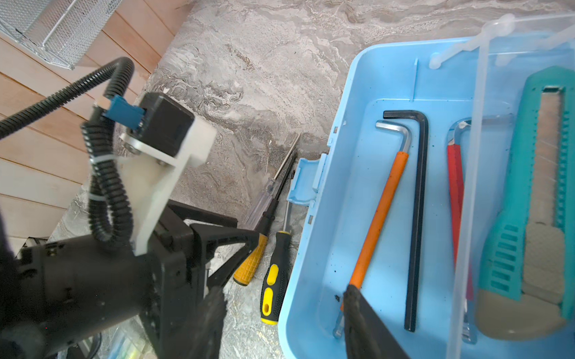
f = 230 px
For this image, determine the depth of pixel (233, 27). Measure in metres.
Around 0.471 m.

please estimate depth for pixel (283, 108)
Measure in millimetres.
Looks like 338 mm.

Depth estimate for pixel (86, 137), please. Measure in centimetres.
It's 11.7 cm away.

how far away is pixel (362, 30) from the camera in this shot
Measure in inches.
The depth is 13.1 in.

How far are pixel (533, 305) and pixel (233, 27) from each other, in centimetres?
55.8 cm

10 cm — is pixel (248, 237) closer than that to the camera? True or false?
False.

